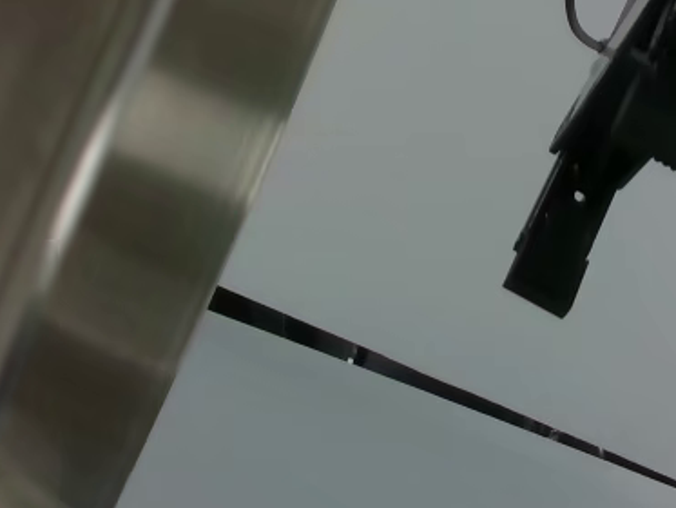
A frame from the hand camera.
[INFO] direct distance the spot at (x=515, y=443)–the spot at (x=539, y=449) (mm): 21
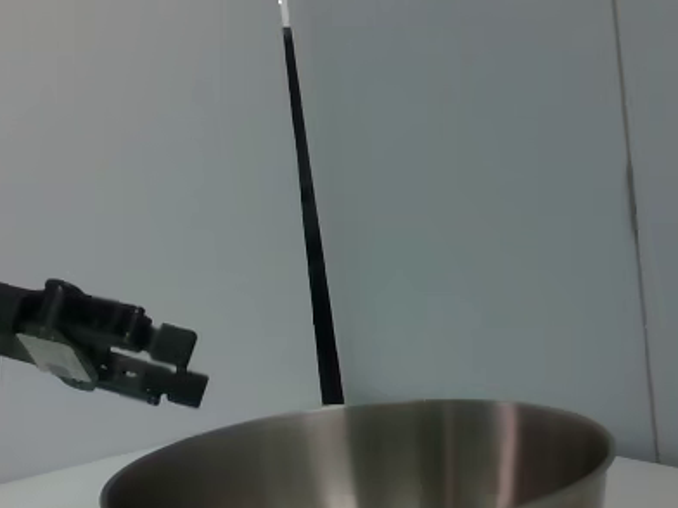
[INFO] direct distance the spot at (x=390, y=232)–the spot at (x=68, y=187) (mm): 282
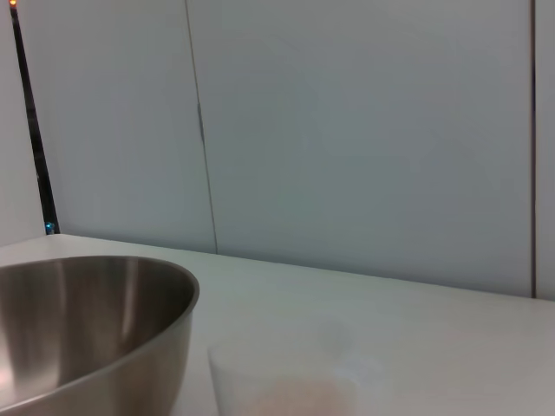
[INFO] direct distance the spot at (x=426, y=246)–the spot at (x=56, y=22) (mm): 653
